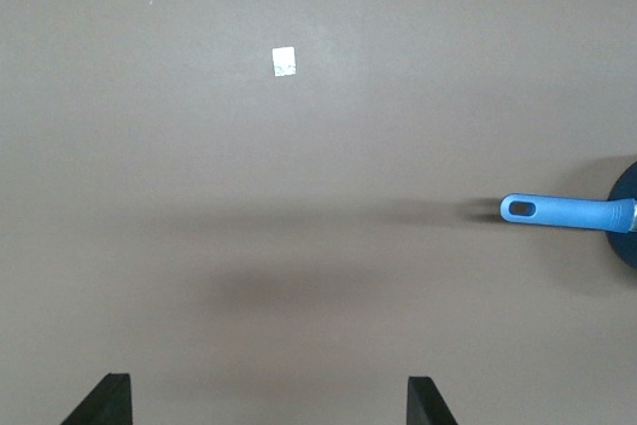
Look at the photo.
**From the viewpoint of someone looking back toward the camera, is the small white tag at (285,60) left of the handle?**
No

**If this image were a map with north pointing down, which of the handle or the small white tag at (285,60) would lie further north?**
The handle

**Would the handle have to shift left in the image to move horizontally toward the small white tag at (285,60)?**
Yes

